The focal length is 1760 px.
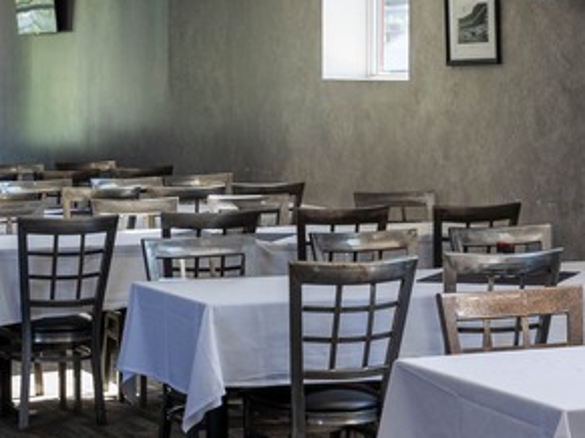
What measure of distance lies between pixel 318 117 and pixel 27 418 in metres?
4.54

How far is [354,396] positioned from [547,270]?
780mm

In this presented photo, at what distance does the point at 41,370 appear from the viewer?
878 cm

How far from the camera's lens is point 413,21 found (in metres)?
10.7

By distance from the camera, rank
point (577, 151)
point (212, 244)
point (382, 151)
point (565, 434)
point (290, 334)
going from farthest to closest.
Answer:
point (382, 151), point (577, 151), point (212, 244), point (290, 334), point (565, 434)

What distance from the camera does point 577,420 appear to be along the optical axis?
398 centimetres

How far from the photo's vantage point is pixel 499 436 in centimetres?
422

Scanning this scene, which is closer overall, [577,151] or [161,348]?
[161,348]

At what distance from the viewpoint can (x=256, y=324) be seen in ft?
19.7

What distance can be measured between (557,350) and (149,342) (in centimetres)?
203

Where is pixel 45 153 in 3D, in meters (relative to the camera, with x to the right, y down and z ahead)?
(-2.37, -0.63, 16.78)

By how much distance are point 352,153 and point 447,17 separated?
1.44 metres

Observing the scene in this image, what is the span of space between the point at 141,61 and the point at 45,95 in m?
2.57

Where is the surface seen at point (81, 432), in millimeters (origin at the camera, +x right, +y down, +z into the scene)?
(-931, 944, 7717)

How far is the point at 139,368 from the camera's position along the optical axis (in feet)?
21.2

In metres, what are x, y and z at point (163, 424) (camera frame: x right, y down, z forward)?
(-0.48, 0.76, 6.47)

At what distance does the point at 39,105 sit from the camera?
17.0m

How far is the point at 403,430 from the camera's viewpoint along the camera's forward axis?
464cm

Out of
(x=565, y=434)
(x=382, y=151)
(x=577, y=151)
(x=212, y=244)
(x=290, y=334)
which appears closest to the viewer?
(x=565, y=434)

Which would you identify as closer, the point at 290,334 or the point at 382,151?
the point at 290,334

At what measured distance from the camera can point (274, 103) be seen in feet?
40.6

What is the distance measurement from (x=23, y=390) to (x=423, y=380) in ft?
11.6
